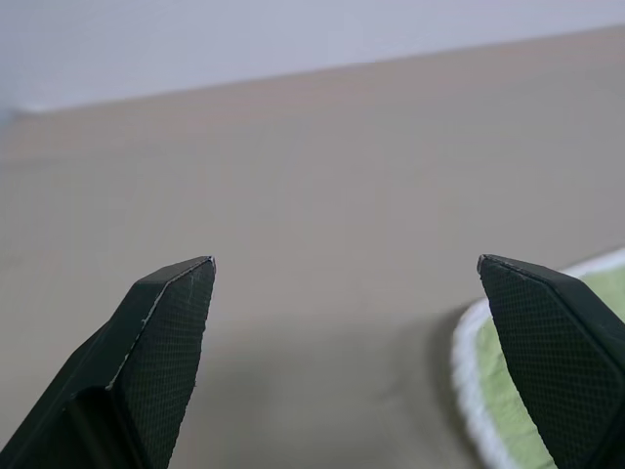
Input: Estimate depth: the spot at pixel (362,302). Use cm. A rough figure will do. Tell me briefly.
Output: The spot at pixel (362,302) lies at roughly 20cm from the camera.
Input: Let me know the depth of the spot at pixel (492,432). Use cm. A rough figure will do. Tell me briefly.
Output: The distance from the camera to the spot at pixel (492,432) is 15cm.
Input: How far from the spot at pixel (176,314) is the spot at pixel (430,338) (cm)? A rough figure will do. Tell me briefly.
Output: The spot at pixel (430,338) and the spot at pixel (176,314) are 14cm apart.
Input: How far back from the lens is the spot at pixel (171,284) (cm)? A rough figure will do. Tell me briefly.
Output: Looking through the camera, the spot at pixel (171,284) is about 8cm away.
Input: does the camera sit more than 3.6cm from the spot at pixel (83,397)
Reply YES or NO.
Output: YES
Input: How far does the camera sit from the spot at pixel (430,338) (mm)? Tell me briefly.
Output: From the lens, the spot at pixel (430,338) is about 182mm away.
